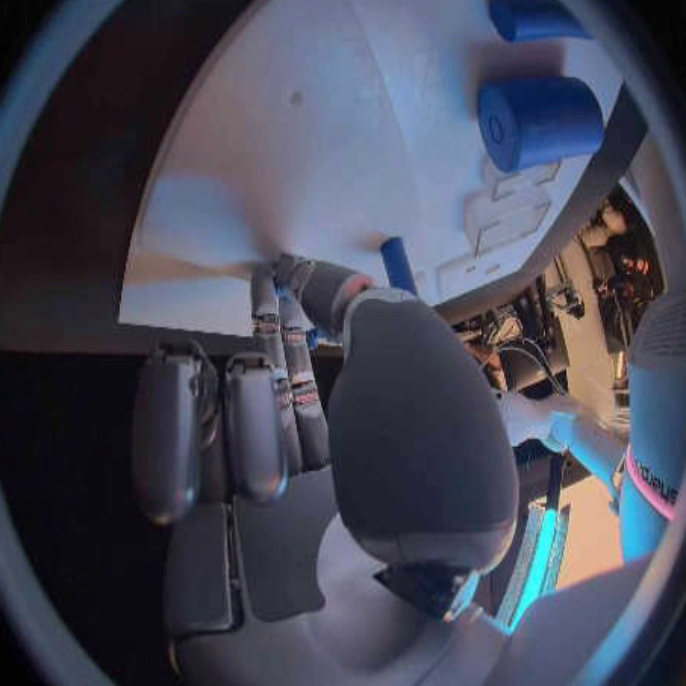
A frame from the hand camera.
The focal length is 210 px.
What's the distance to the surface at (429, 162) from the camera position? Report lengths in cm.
8.6
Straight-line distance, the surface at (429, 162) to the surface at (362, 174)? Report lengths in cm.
3.7
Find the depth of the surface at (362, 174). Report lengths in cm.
8.7
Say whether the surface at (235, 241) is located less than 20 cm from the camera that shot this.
yes
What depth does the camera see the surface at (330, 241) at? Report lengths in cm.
12.7
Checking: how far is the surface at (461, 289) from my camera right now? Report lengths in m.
0.297
